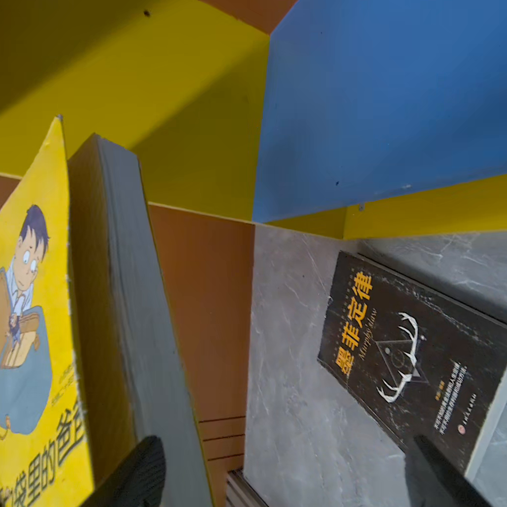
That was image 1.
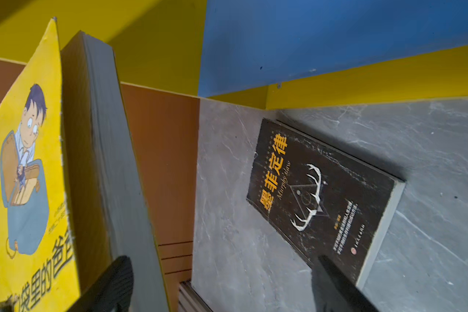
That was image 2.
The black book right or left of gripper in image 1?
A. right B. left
A. right

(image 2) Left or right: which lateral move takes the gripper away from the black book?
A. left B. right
A. left

